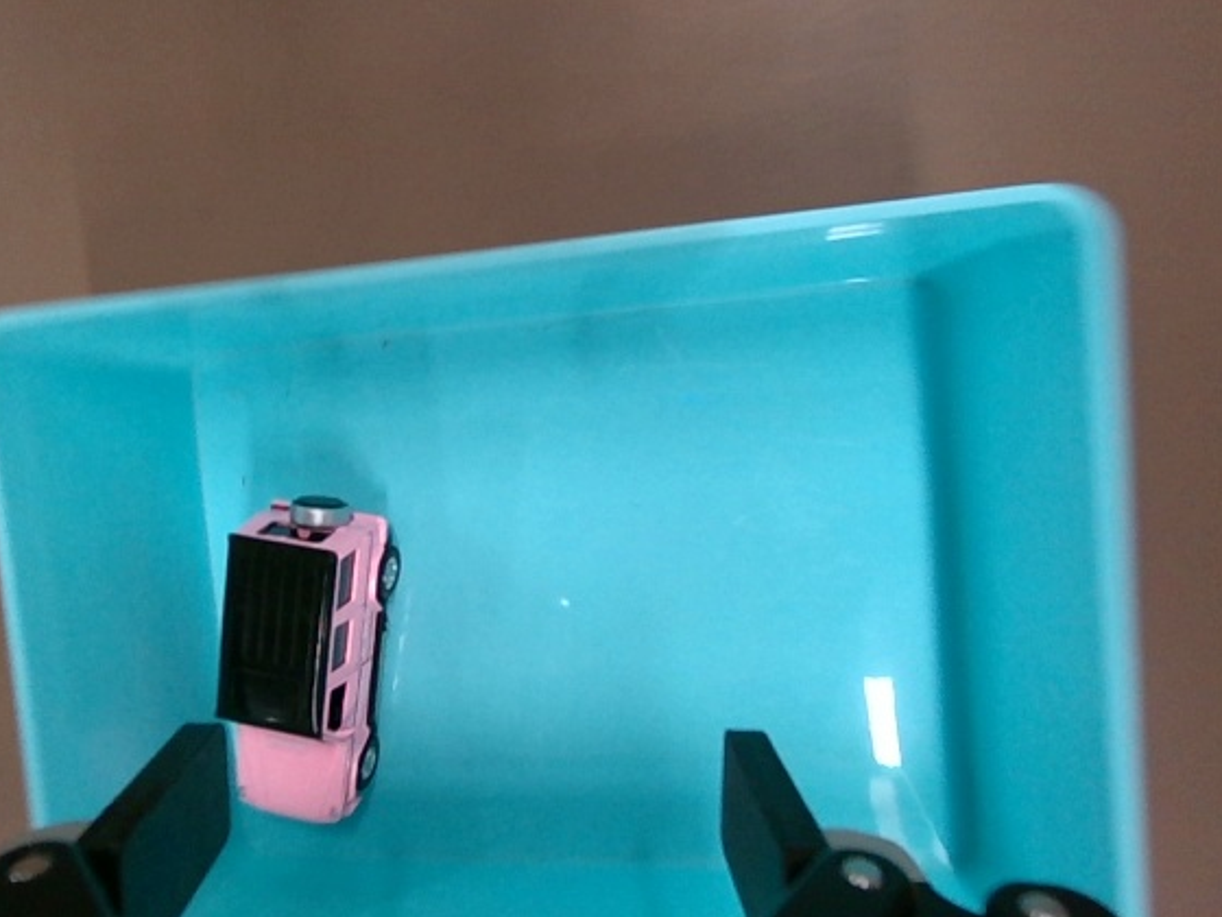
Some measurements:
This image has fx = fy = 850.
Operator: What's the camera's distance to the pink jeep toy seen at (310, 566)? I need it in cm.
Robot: About 27.8 cm
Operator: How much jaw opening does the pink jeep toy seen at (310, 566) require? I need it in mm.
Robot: About 55 mm
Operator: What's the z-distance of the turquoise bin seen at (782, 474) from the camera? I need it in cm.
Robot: About 29.4 cm
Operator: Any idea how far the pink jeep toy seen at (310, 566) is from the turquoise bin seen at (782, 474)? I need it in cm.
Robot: About 16.3 cm
